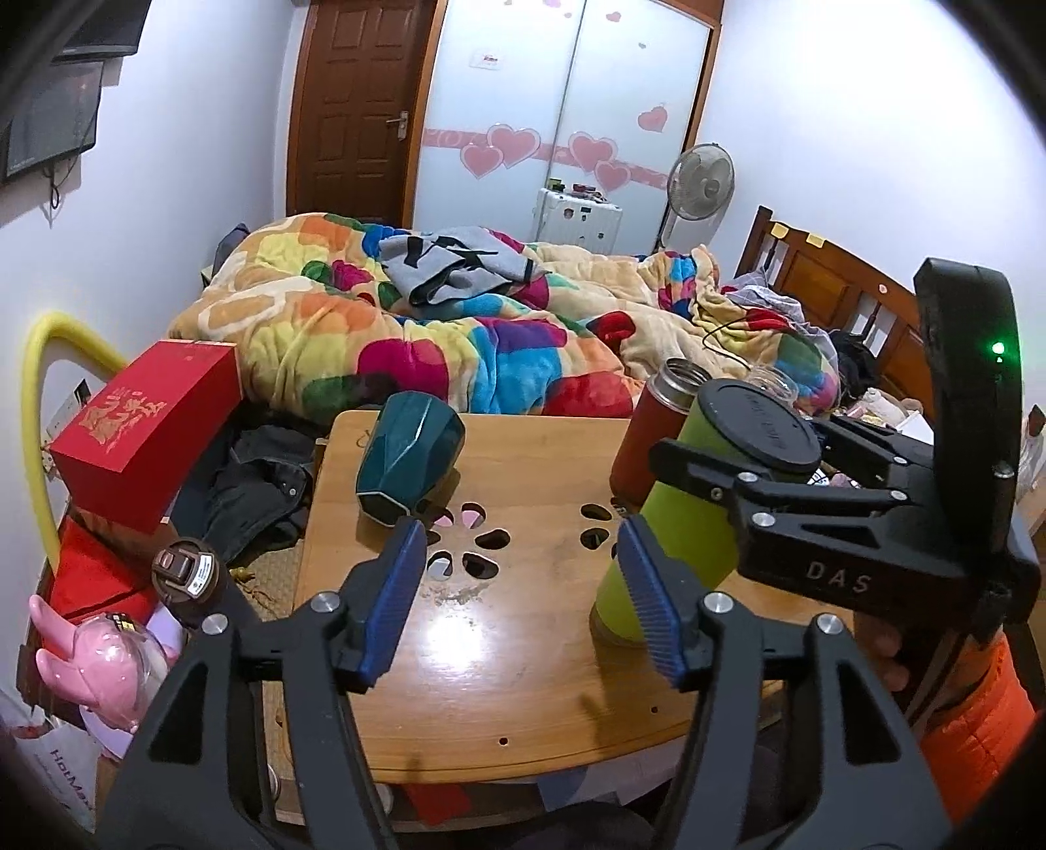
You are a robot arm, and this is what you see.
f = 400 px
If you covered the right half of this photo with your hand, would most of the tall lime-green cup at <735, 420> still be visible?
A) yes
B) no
B)
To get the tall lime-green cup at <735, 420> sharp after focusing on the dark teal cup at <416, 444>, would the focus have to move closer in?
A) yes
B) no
A)
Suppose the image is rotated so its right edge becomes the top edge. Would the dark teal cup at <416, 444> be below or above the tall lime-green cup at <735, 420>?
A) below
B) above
A)
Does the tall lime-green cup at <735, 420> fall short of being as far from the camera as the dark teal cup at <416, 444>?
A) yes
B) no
A)
